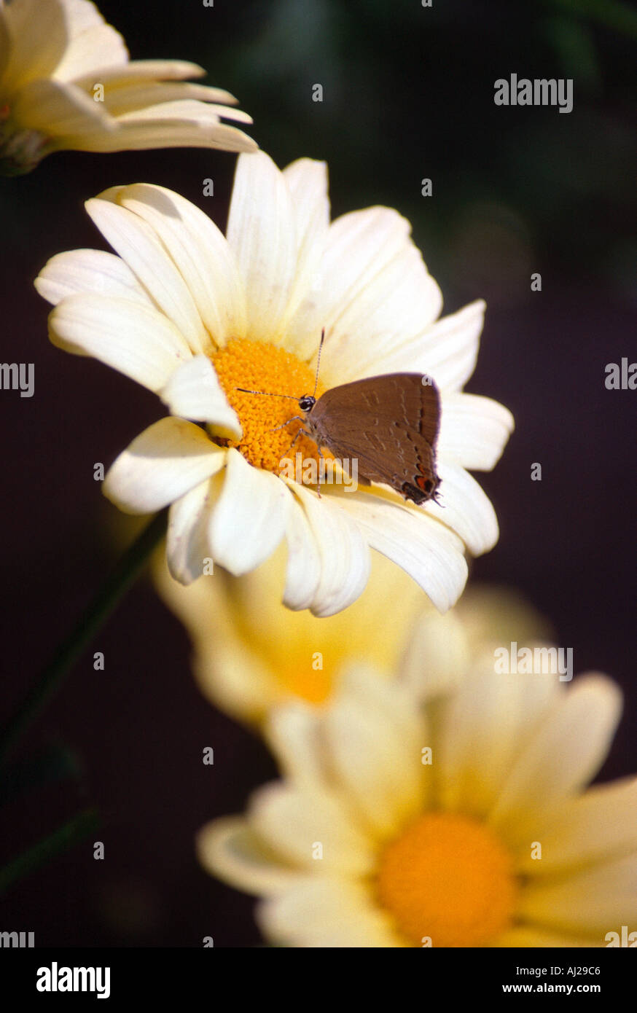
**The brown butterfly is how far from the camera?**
15.1 cm

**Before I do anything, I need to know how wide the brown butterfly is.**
1.2 cm

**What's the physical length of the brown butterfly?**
2.2 cm

